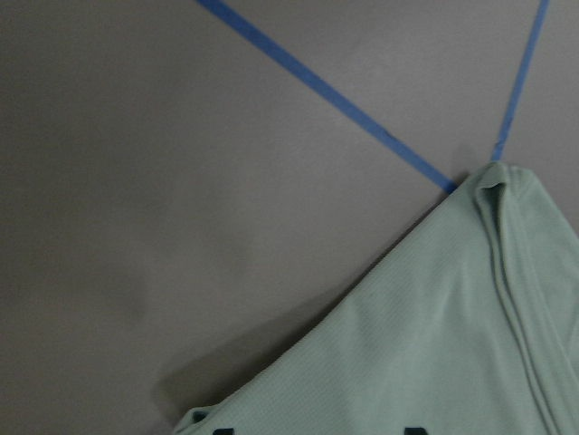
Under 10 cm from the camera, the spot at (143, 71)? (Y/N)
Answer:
N.
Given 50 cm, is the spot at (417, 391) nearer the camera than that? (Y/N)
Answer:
Y.
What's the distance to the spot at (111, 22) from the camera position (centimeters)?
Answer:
18.9
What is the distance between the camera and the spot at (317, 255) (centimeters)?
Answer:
23.0
